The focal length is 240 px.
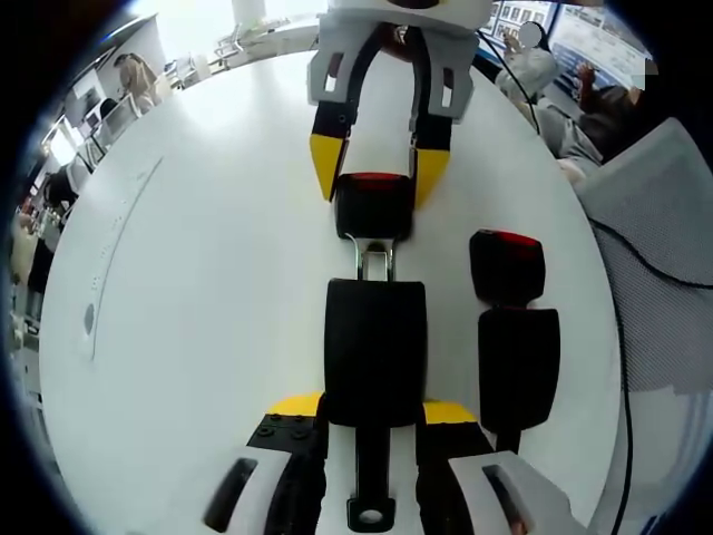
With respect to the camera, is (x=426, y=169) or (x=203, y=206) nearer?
(x=426, y=169)

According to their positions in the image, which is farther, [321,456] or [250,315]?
[250,315]

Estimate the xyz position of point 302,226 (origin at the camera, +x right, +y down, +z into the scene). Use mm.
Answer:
(-44, -41, 156)

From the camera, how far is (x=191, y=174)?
0.179 metres

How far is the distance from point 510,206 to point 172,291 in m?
0.290

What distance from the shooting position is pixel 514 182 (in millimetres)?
187

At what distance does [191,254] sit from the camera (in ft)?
0.482

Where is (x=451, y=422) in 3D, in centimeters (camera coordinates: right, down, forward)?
(3.4, 5.4, 7.8)

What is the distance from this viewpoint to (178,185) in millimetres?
174

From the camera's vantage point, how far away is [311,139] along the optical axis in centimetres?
12.6

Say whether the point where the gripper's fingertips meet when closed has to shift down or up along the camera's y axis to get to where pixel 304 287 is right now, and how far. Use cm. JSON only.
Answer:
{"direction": "up", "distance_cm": 5.8}

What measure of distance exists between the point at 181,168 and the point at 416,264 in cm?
27.6

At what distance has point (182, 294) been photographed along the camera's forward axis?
13.6 cm

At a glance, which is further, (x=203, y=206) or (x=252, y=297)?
(x=203, y=206)

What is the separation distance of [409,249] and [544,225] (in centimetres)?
14.3

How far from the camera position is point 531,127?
243mm

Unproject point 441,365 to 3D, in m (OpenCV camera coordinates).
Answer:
(0.044, 0.046, 0.129)

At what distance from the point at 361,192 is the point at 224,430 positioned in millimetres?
175

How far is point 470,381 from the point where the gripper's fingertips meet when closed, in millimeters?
60

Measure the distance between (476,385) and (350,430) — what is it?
3.13 inches

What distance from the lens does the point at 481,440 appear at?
0.064 m

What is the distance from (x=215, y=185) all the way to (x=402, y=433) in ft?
0.802

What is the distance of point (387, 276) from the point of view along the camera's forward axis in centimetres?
14.6

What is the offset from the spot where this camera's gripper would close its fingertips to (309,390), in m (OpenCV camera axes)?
(-0.036, 0.000, 0.006)

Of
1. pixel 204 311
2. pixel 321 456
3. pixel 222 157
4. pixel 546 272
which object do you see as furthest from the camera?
pixel 222 157

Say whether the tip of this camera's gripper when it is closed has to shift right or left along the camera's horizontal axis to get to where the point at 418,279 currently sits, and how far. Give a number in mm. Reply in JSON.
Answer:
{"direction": "right", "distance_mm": 29}

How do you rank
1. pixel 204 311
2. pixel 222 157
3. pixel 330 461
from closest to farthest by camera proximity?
pixel 330 461, pixel 204 311, pixel 222 157
